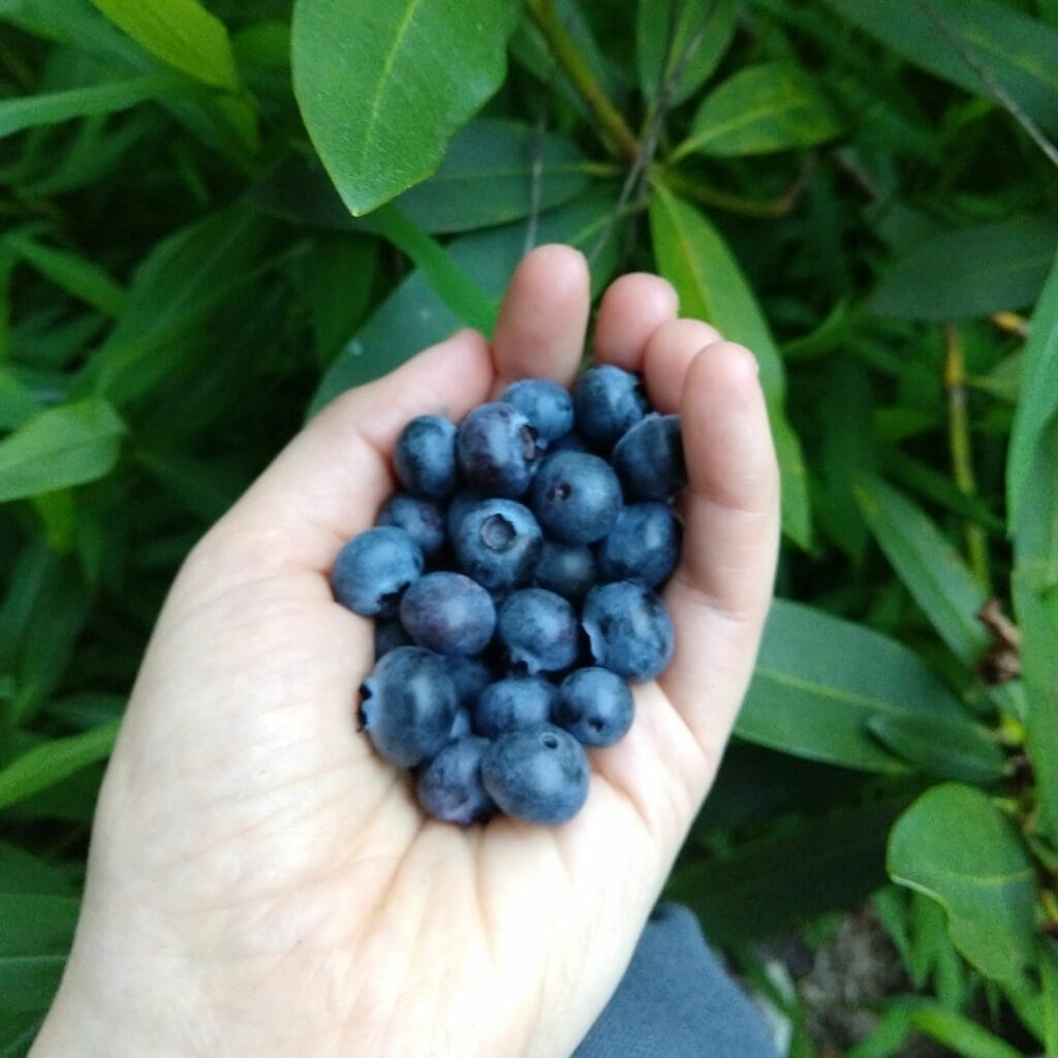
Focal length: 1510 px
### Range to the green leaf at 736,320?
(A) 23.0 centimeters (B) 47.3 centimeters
A

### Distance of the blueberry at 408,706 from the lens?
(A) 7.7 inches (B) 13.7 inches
A

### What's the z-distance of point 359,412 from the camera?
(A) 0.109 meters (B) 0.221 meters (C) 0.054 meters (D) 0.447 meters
B

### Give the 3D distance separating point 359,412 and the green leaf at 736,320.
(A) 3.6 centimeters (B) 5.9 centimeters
B

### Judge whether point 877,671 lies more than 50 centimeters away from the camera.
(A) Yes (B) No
B

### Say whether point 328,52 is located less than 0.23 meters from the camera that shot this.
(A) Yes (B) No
A

